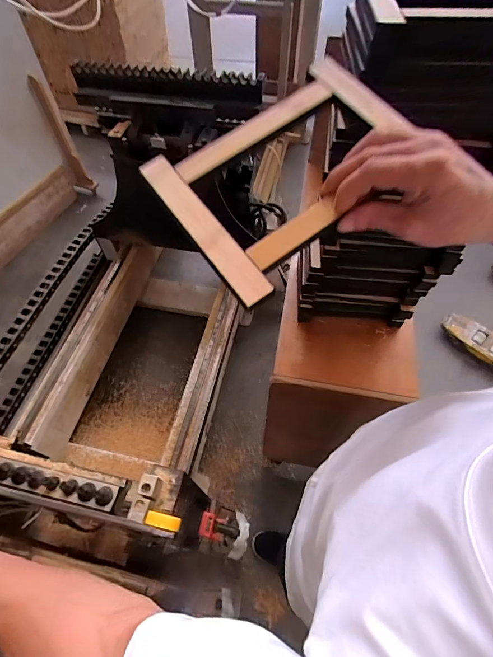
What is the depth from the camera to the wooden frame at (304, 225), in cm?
30.7
